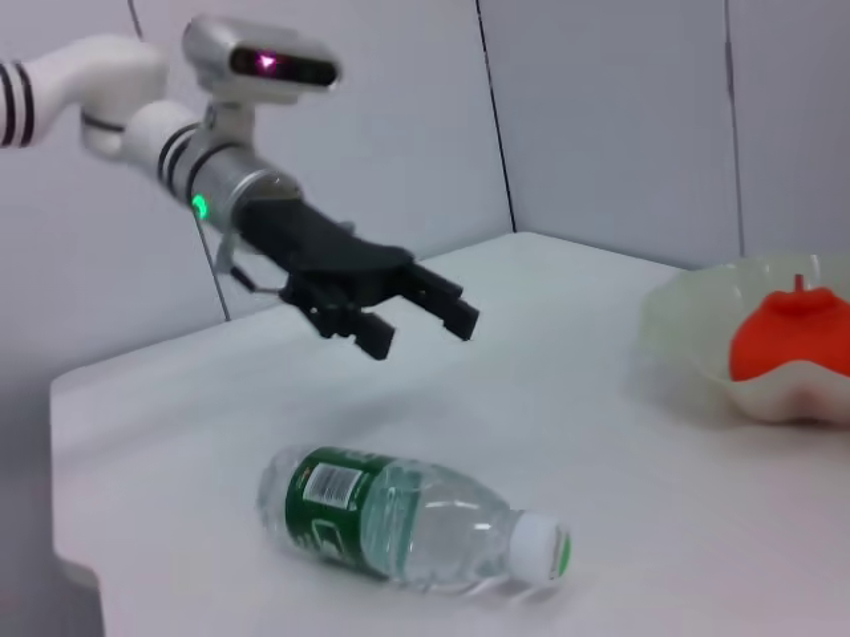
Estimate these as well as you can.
Query: Select the object that is smaller in real life: the white cap at [538, 550] or the bottle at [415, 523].
A) the bottle B) the white cap
Result: B)
Query: Could you work out how the bottle at [415, 523] must move to reach the white cap at [538, 550], in terms of the camera's left/right, up/down and forward/back?
A) 5.8 centimeters to the left, then 0.6 centimeters down, then 2.6 centimeters back B) 5.8 centimeters to the right, then 0.6 centimeters down, then 2.6 centimeters back
Result: B)
